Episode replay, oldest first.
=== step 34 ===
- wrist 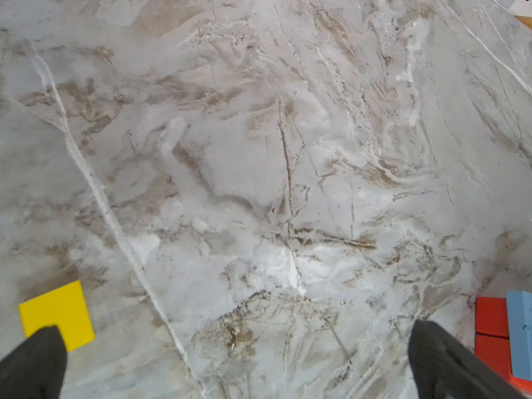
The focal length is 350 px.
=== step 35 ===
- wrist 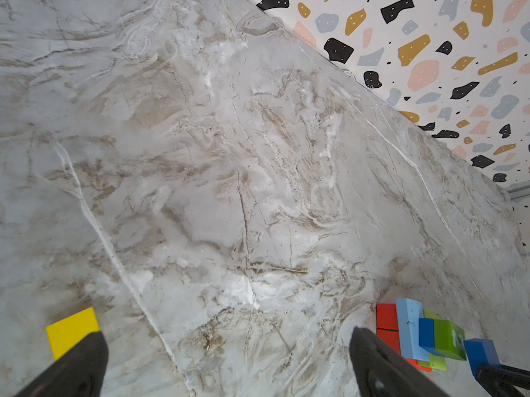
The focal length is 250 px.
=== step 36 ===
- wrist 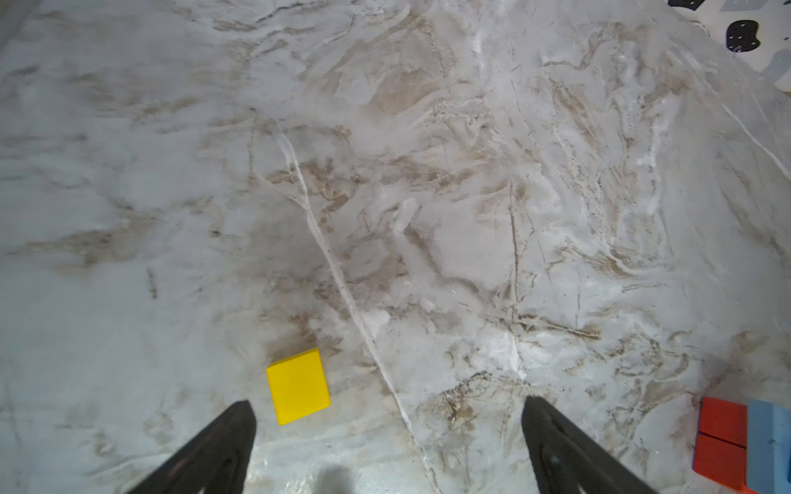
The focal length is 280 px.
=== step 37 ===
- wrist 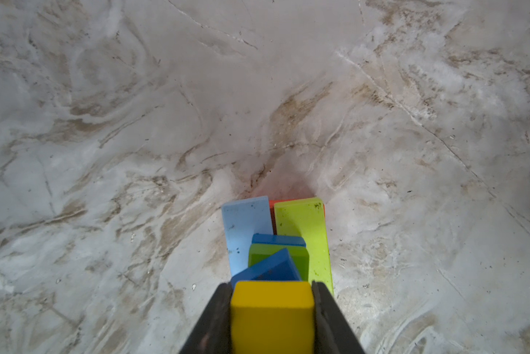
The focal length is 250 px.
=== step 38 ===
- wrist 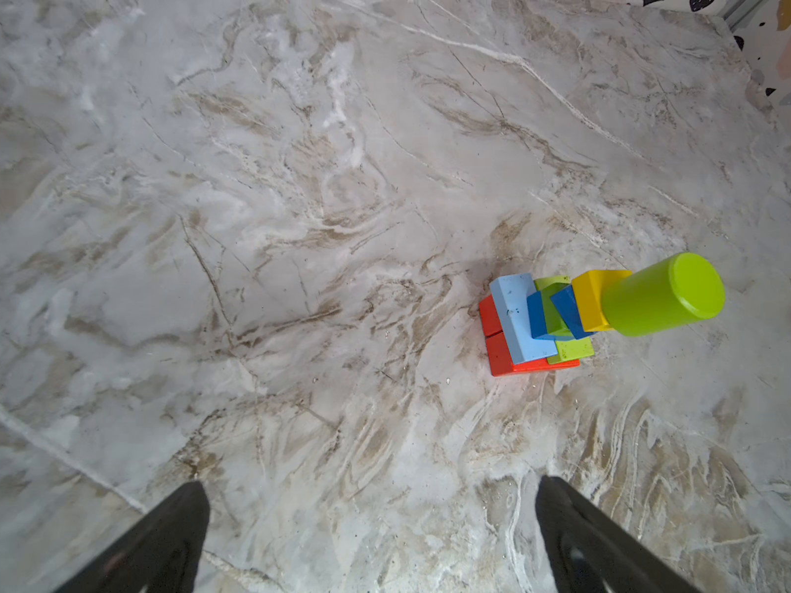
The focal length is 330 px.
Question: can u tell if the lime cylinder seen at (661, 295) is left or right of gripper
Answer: right

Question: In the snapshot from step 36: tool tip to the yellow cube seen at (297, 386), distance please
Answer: approx. 3.3 inches

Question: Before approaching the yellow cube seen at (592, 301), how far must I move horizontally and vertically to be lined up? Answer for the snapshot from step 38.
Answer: 4.9 inches to the right / 0.3 inches up

